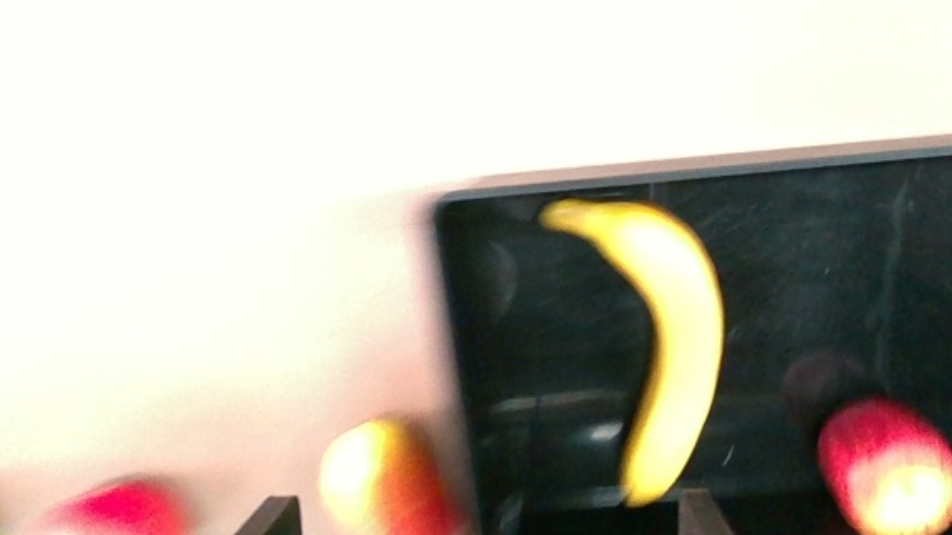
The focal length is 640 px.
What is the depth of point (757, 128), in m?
0.36
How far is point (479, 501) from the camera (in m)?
0.35
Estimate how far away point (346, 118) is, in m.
0.36
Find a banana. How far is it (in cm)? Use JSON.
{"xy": [676, 342], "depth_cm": 35.6}
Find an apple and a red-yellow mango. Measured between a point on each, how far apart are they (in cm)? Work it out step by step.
Apple: at (891, 471), depth ≈ 35.1 cm
Red-yellow mango: at (391, 506), depth ≈ 37.2 cm
Offset across the image ≈ 28.1 cm
Depth offset = 37.2 − 35.1 = 2.1 cm
Distance = √(offset across the image² + depth offset²) = √(28.1² + 2.1²) = 28.2 cm
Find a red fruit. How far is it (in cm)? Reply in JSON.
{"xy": [118, 525], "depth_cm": 38.4}
